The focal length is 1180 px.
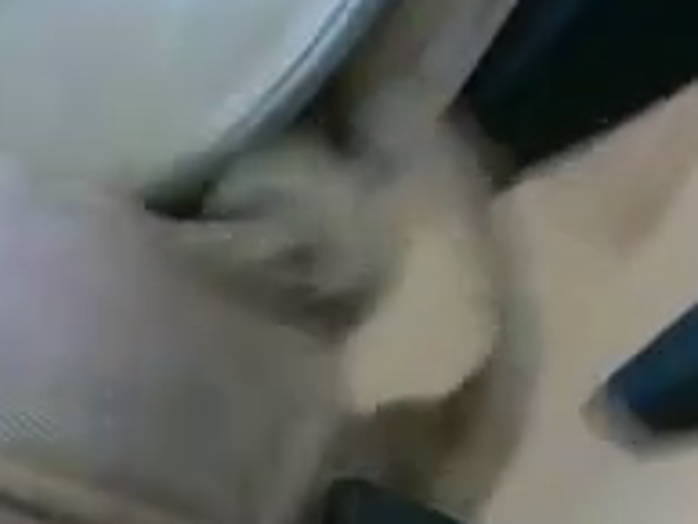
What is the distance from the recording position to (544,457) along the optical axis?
0.29 metres

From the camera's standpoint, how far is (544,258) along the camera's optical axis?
0.33 m

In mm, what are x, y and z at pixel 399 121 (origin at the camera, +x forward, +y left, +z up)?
(144, -5, 16)

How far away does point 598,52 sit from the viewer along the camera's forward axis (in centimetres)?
17.2

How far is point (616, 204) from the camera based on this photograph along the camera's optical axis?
1.170ft

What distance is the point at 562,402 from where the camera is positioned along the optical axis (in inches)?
11.96

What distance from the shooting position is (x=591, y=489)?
29.1 centimetres

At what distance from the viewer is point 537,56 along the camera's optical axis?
0.551 ft

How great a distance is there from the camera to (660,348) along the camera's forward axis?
143mm

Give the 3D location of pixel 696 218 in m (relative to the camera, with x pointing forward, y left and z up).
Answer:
(0.366, -0.093, 0.012)

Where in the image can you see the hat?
(30, 399)
